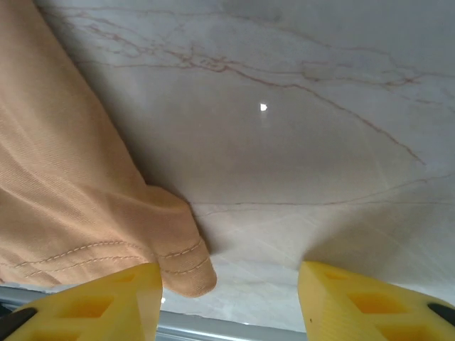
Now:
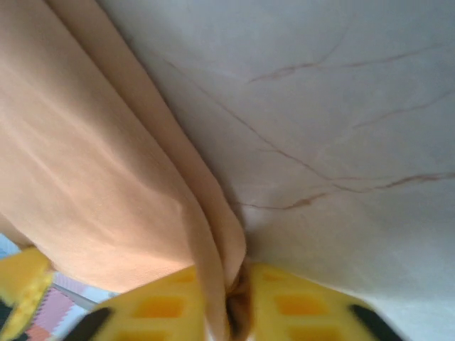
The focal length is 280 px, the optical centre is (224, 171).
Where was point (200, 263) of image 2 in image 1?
moved
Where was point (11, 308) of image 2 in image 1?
out of view
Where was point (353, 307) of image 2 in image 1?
on the gripper
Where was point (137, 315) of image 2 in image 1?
on the gripper
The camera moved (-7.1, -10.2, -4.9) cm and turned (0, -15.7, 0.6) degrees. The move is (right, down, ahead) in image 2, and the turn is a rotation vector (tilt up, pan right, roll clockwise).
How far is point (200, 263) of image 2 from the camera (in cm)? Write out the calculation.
Match in image 1: it moved, so can't triangulate
Depth ≈ 7.6 cm
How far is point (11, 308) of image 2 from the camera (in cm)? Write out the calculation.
Match in image 1: out of view, so can't triangulate
Depth ≈ 17.9 cm
